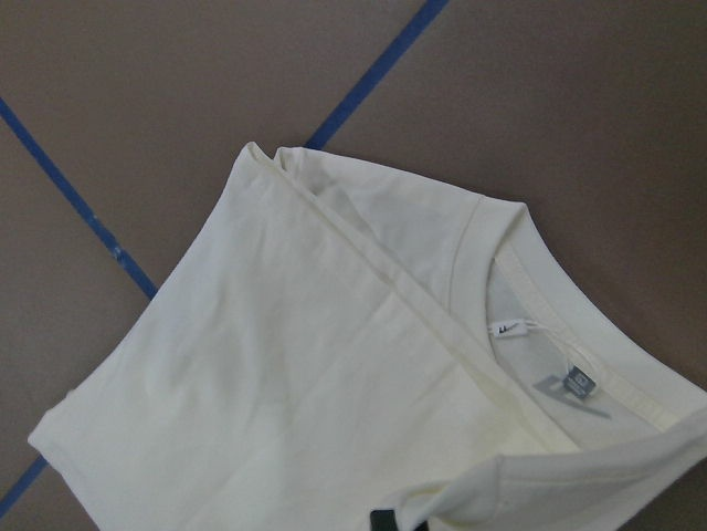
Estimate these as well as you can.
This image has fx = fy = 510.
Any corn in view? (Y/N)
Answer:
N.
